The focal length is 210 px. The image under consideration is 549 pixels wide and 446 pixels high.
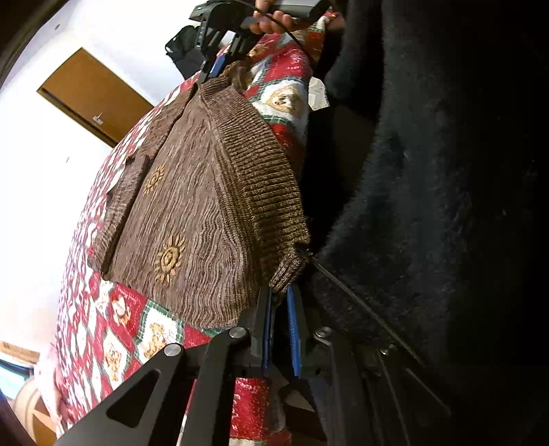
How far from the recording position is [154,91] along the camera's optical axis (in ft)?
6.591

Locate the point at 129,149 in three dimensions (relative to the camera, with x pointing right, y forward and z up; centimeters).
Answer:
(-53.1, 57.6, 31.4)

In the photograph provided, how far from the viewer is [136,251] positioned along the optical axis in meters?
0.241

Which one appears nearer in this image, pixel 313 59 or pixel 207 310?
pixel 207 310

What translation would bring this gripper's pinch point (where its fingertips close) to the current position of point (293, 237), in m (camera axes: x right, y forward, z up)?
(0.012, 0.019, 0.034)

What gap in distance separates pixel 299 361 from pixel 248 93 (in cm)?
27.7

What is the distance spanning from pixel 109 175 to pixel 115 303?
2.176ft

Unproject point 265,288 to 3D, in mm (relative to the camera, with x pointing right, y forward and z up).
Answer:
(-6, 112, -28)

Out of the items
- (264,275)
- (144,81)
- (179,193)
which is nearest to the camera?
(264,275)

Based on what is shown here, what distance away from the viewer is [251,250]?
0.473ft

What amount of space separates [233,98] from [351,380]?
0.286 metres

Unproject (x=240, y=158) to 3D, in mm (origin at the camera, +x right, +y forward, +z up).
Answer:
(-30, 167, 65)

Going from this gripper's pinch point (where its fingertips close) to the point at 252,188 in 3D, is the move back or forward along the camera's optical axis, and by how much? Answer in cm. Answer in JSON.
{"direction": "forward", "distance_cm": 2.6}

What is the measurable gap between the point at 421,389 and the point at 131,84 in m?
3.451

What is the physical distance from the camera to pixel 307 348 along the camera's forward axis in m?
0.075

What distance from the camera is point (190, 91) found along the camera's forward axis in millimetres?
345

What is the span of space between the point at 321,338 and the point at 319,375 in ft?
0.051

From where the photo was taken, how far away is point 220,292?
149 mm

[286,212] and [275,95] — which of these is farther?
[275,95]

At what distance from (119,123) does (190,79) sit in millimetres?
2416

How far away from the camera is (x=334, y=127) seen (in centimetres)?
19.2

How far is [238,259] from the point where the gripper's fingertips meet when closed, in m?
0.035

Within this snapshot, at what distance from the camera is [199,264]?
174 millimetres

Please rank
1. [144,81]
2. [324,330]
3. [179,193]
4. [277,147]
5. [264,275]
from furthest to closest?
[144,81] > [179,193] > [277,147] > [264,275] > [324,330]

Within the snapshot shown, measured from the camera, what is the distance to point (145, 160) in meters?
0.325

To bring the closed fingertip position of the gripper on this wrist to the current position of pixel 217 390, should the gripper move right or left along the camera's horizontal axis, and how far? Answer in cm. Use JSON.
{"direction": "left", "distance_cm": 1.8}

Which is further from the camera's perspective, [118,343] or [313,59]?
[313,59]
